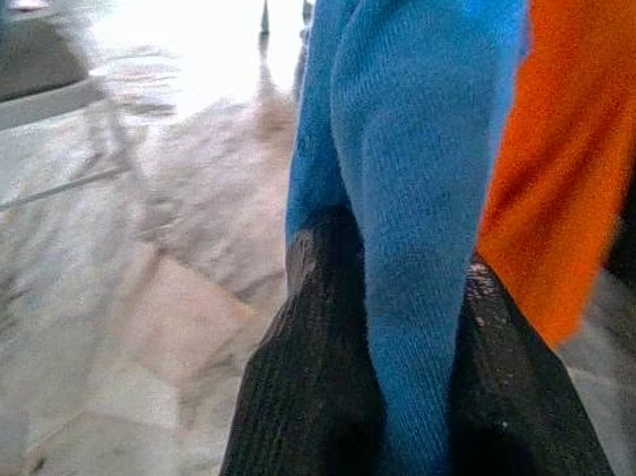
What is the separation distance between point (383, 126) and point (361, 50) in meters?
0.013

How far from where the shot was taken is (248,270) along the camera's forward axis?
1.074 meters

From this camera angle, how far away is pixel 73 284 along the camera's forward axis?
3.433 ft

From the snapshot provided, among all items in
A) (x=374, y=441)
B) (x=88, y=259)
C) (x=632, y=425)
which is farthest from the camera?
(x=88, y=259)

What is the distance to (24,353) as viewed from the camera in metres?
0.941

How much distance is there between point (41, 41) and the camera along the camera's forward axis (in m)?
0.939

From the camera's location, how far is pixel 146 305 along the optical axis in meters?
1.011

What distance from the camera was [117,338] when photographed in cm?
96.0

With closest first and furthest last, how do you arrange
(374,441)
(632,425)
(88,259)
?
1. (374,441)
2. (632,425)
3. (88,259)

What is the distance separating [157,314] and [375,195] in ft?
3.253

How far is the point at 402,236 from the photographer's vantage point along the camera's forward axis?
0.060 m

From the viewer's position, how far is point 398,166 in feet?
0.202

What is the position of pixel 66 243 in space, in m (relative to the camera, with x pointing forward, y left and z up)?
(1.124, 0.521, -0.012)

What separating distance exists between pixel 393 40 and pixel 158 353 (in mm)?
946

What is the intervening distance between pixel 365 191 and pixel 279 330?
0.019 metres

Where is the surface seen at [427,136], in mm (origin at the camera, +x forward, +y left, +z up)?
(62, -13, 12)

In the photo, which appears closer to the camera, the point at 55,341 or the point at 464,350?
the point at 464,350

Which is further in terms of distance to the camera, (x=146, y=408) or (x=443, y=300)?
(x=146, y=408)

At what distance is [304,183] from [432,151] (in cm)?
3.5

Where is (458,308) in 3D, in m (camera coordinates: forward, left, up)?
(0.062, -0.016, -0.008)

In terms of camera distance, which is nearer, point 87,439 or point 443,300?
point 443,300

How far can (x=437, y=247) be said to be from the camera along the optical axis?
6.0cm
